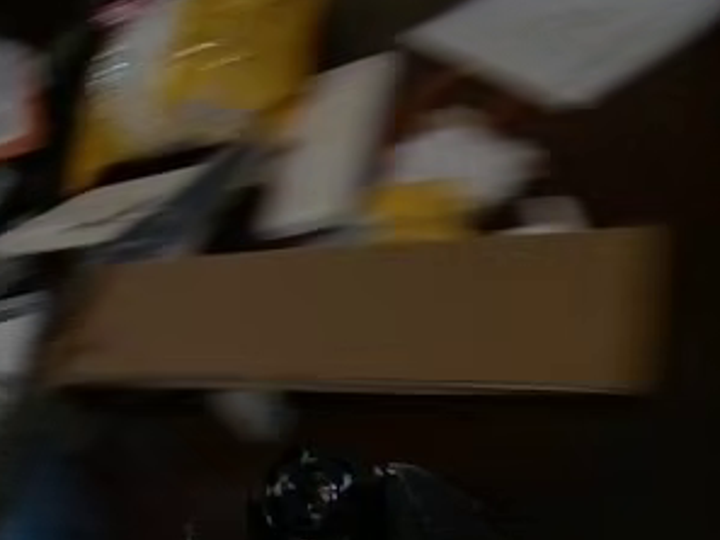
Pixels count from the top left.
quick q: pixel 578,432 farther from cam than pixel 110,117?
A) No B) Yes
A) No
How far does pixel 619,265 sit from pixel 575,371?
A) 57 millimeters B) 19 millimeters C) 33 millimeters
C) 33 millimeters
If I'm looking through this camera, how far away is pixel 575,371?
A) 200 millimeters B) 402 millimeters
A) 200 millimeters
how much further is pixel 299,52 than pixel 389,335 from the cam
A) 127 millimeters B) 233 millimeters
A) 127 millimeters
